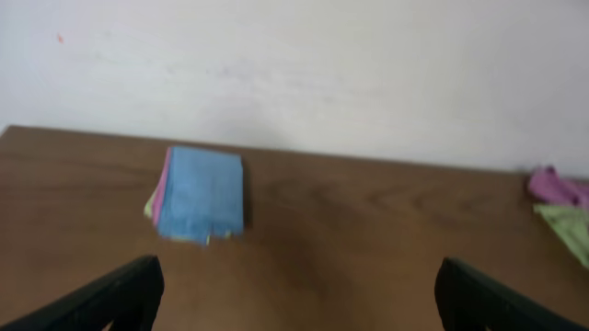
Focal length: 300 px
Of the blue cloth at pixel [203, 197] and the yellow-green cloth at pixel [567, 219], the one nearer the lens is the blue cloth.
